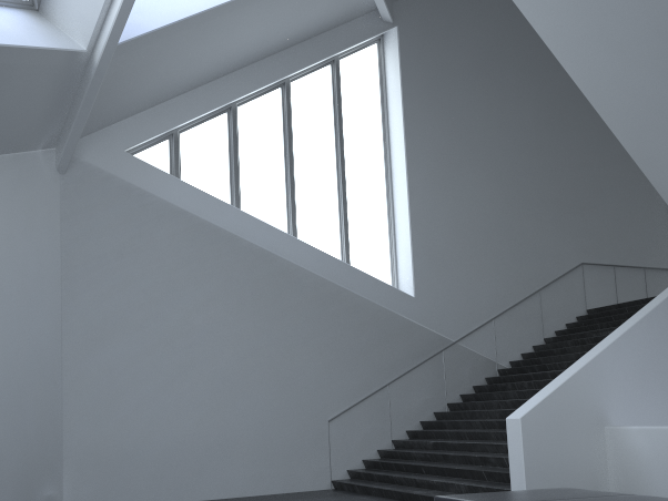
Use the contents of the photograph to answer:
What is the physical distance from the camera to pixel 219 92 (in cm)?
1839

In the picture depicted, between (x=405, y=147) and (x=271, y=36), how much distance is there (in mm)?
3999

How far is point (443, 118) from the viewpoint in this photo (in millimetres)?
21699

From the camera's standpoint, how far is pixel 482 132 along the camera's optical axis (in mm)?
22325

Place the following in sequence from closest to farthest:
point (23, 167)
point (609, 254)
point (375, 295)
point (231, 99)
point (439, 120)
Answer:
point (23, 167) < point (231, 99) < point (375, 295) < point (439, 120) < point (609, 254)

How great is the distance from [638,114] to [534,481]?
553cm

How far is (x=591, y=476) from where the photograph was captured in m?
13.2

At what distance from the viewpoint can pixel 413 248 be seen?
810 inches

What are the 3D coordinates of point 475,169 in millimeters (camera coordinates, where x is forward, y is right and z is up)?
(22022, 3102, 1794)

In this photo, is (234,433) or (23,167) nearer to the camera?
(23,167)

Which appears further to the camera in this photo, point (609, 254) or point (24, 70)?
point (609, 254)

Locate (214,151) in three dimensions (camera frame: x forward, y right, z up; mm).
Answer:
(18843, -2296, 1909)

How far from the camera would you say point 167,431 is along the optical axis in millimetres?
16644

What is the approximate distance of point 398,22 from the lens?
70.2ft

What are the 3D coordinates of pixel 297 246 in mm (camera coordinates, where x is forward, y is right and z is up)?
(18878, -697, 74)

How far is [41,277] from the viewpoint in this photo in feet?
50.3

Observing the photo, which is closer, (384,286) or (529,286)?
(384,286)

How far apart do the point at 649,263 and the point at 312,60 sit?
34.8ft

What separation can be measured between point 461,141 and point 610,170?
493cm

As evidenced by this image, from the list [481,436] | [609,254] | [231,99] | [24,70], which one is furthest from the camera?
[609,254]

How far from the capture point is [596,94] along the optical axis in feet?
48.1

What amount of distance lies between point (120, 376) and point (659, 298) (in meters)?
8.68

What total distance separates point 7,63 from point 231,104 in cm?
671
